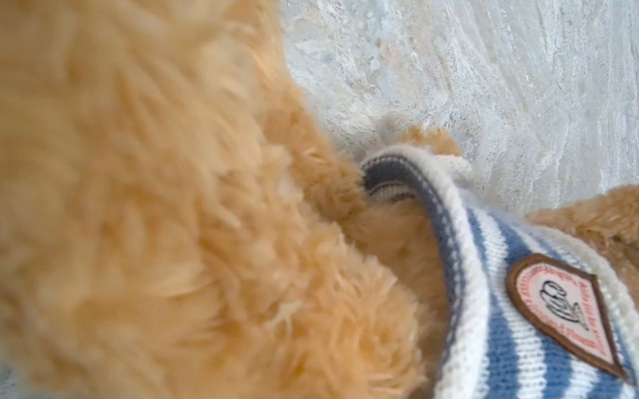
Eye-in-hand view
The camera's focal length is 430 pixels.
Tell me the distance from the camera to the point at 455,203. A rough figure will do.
about 11cm

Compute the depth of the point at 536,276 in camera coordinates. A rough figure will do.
about 10cm

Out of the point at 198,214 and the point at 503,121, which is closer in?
the point at 198,214

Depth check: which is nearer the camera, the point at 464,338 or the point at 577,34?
the point at 464,338

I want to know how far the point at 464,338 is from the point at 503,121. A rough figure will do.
about 24cm

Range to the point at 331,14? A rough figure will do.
about 23cm

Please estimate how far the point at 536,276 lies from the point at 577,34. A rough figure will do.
about 36cm

